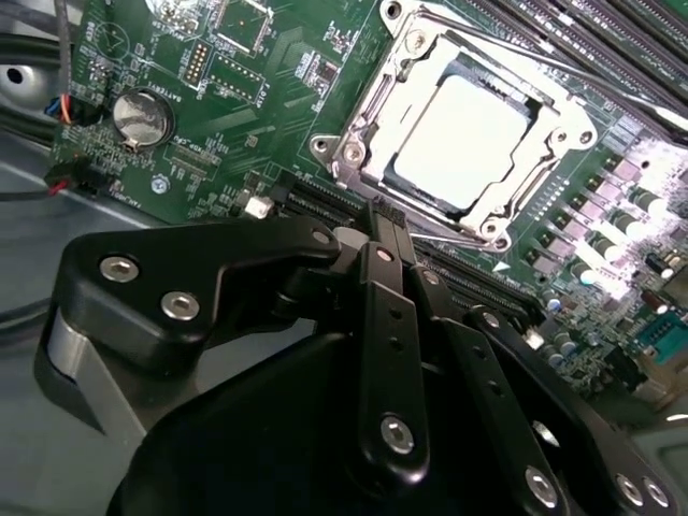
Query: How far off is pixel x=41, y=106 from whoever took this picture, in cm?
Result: About 17.2 centimeters
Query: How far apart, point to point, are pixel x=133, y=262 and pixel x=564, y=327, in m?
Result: About 0.214 meters
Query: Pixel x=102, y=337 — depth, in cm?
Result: About 7.0 centimeters
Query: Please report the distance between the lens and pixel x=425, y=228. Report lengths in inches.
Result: About 7.5 inches
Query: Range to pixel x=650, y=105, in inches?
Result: About 6.5 inches
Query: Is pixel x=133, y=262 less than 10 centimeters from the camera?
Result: Yes
